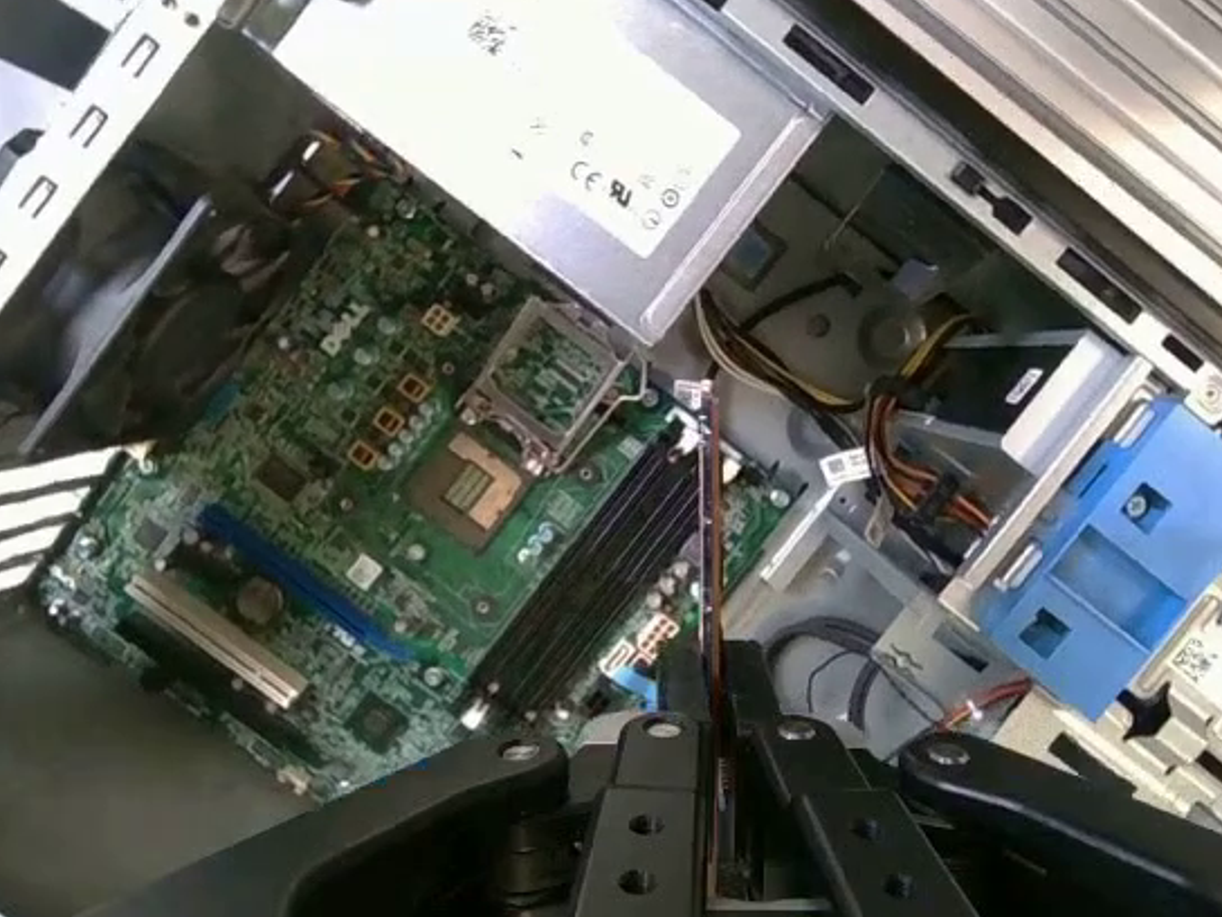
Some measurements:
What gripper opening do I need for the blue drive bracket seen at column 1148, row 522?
~4.5 centimeters.
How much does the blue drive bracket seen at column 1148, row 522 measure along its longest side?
~8.0 centimeters.
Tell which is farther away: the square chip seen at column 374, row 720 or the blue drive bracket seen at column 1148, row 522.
The square chip.
